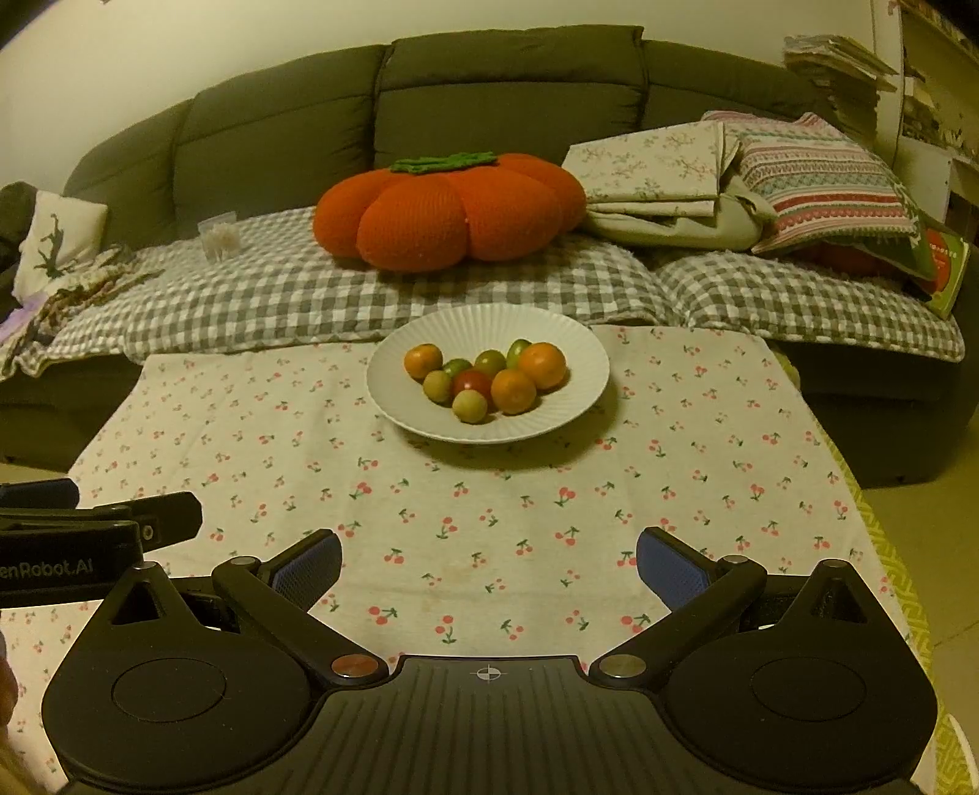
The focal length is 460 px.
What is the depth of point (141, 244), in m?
0.896
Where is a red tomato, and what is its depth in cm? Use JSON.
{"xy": [470, 379], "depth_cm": 38.4}
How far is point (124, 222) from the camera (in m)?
0.856
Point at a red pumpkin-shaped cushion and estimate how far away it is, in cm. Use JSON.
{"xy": [426, 213], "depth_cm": 45.1}
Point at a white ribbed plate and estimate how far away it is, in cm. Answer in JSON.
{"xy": [464, 332], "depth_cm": 46.0}
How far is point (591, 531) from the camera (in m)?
0.297
